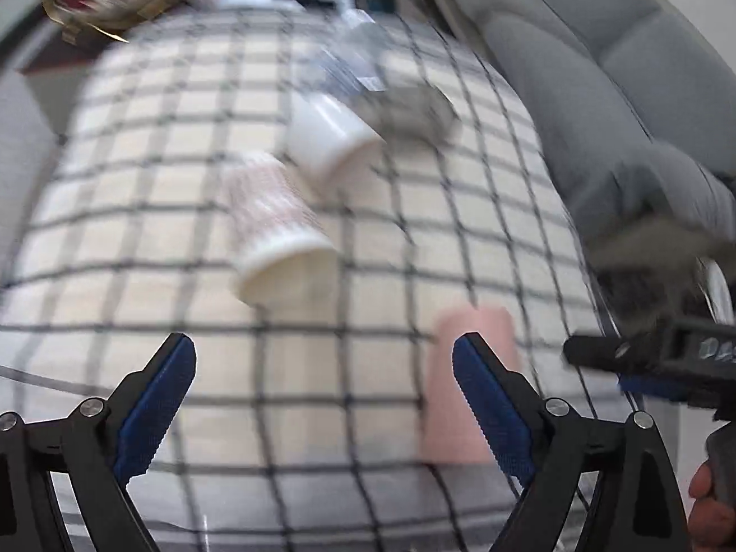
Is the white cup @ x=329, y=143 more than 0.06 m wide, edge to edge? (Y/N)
Y
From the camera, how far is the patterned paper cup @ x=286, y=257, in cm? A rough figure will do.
20 cm
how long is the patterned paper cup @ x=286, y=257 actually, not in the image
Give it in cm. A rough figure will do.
11 cm
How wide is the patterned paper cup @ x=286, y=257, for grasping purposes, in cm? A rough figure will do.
5 cm
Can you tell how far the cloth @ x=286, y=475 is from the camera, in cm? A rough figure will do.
19 cm
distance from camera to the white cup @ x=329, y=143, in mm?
247 mm
